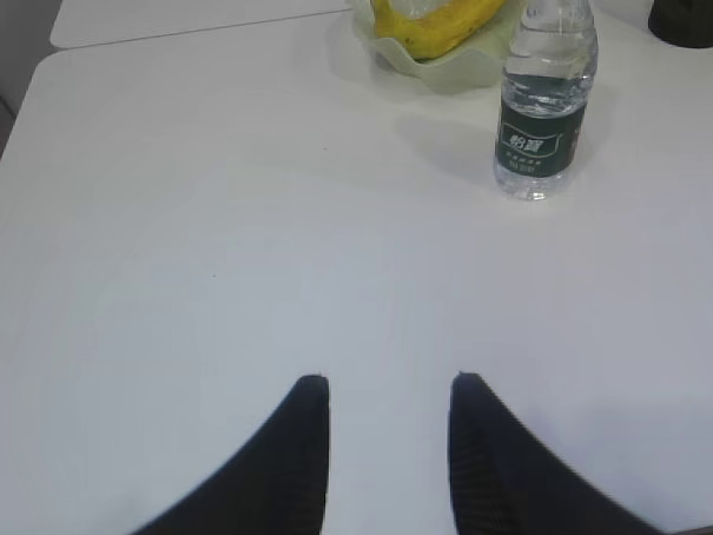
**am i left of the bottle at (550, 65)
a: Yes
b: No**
a

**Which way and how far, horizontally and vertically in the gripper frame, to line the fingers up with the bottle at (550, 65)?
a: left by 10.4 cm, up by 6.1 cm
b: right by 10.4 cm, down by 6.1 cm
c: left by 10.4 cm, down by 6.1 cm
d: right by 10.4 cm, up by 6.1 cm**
d

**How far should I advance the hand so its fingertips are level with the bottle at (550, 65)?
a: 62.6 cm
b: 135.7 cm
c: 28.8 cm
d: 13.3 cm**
c

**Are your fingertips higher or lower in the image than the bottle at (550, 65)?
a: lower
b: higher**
a

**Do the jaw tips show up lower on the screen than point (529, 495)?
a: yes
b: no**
b

